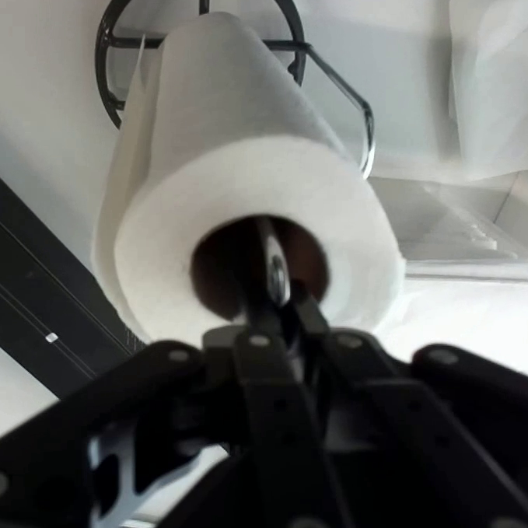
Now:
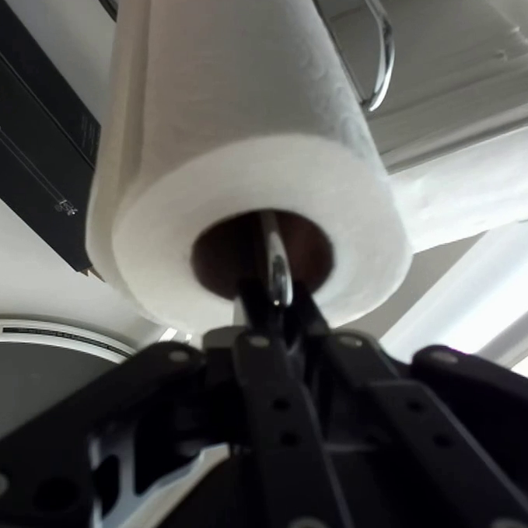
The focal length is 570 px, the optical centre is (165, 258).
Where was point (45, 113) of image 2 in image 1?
[95, 321]
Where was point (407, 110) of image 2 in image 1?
hidden
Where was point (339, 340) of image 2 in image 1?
on the gripper
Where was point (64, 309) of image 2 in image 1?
hidden
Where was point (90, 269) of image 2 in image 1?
hidden
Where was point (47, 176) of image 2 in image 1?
[99, 374]
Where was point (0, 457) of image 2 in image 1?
on the gripper
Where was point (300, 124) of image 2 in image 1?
moved
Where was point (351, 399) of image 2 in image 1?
on the gripper
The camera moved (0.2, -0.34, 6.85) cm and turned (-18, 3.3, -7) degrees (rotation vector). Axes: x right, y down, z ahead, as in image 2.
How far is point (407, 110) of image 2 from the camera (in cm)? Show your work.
In image 1: hidden, so can't triangulate
Depth ≈ 34.3 cm
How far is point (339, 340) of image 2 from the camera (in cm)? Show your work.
In image 1: it moves with the camera, so can't triangulate
Depth ≈ 12.8 cm
